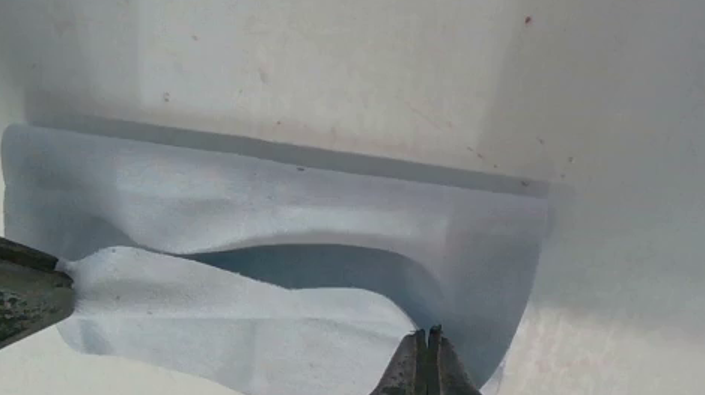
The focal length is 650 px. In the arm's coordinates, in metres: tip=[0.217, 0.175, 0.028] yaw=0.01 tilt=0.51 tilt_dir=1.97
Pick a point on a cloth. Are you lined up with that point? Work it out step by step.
Cloth: at (258, 268)
Where the gripper would land: (439, 317)
Error right in the picture ~ -0.048 m
Error up in the picture ~ 0.009 m
Picture right, in the arm's axes = (cos(yaw), sin(yaw)) = (cos(0.01), sin(0.01)) = (1.000, 0.010)
Picture up, in the arm's axes = (-sin(yaw), cos(yaw)) = (-0.010, 1.000)
Move = error right * picture right + error up * picture up = -0.048 * (1.000, 0.010) + 0.009 * (-0.010, 1.000) = (-0.048, 0.009) m
Goal = tip + move = (0.217, 0.175) + (-0.048, 0.009) = (0.169, 0.184) m
Length of the move = sqrt((-0.048)**2 + 0.009**2) = 0.049 m
Lined up (within 0.02 m)? 0.049 >= 0.02, so no
